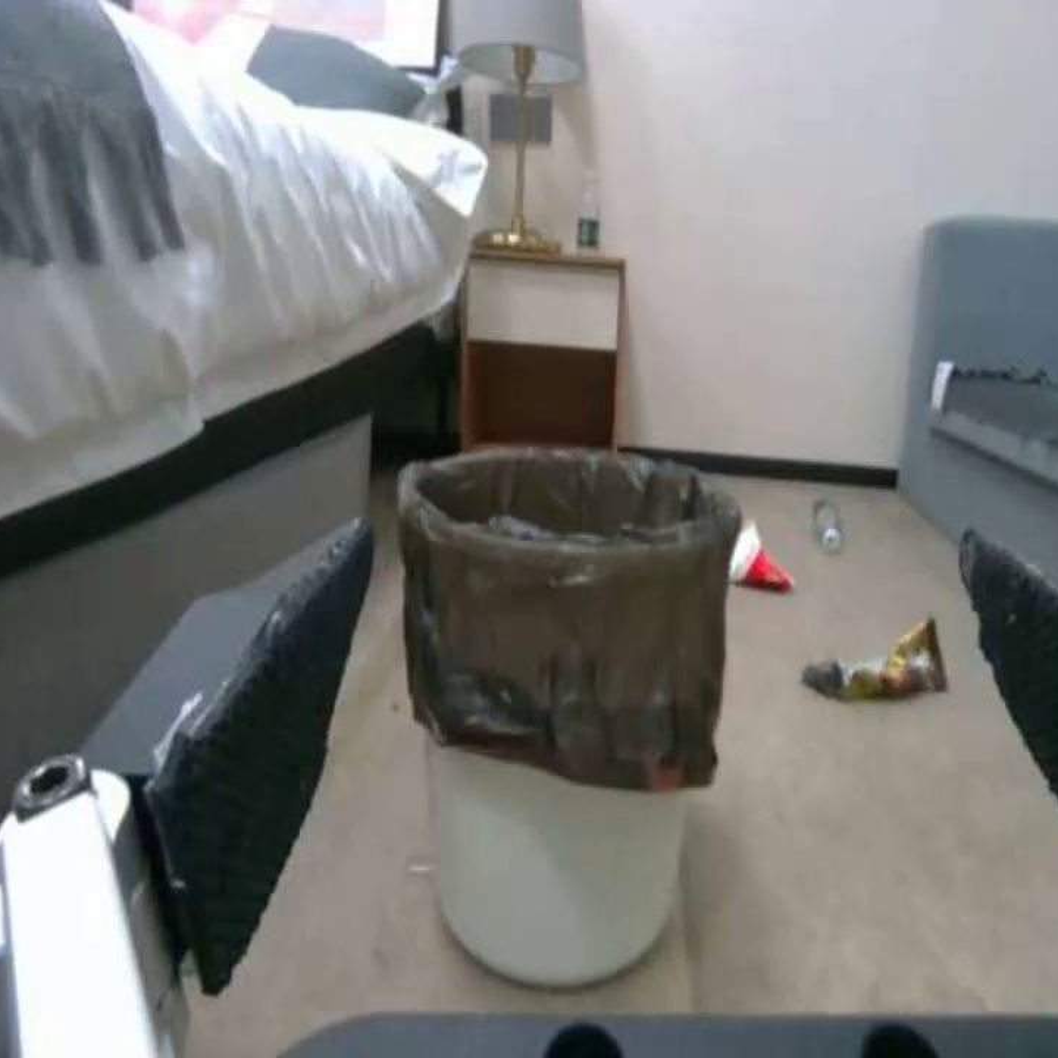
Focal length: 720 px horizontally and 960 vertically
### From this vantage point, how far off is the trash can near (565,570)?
About 16.5 inches from the camera.

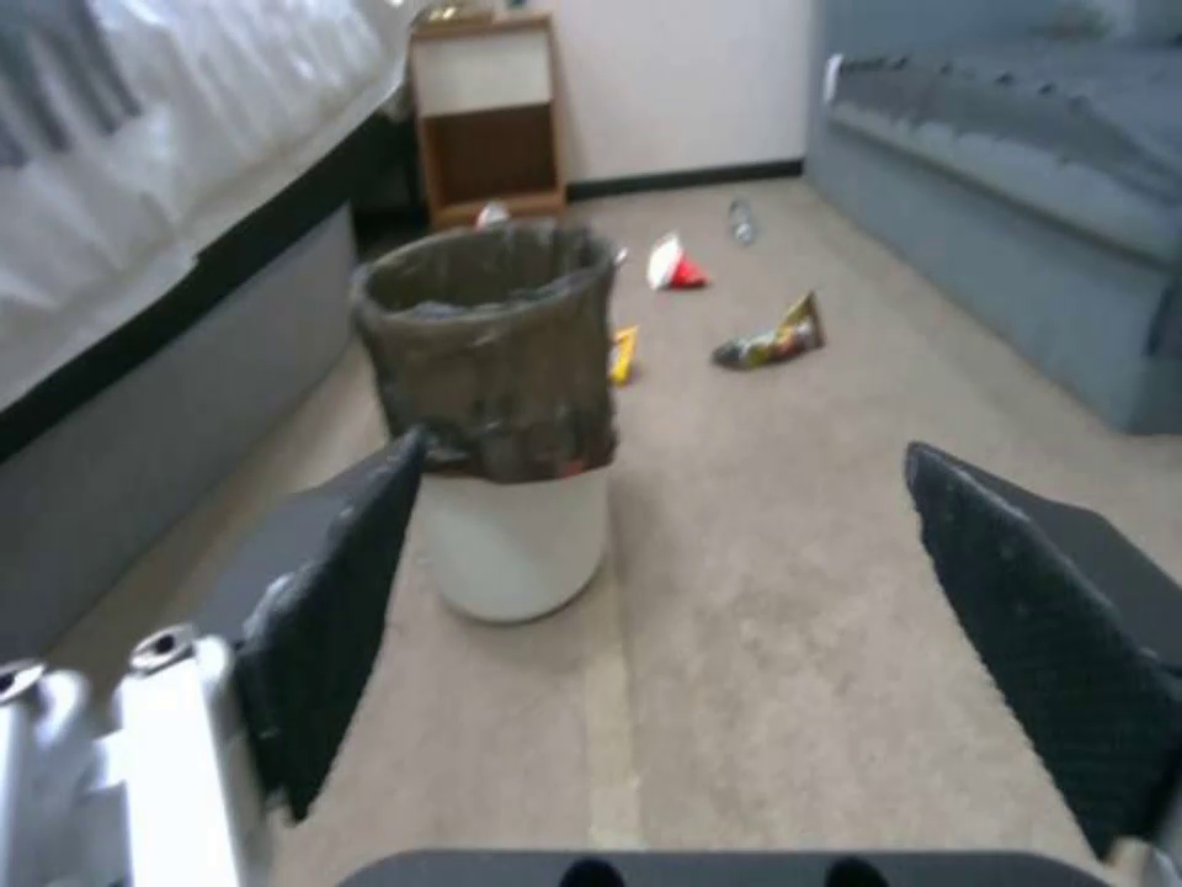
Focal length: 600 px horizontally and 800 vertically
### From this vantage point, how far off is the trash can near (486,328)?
About 18.3 inches from the camera.

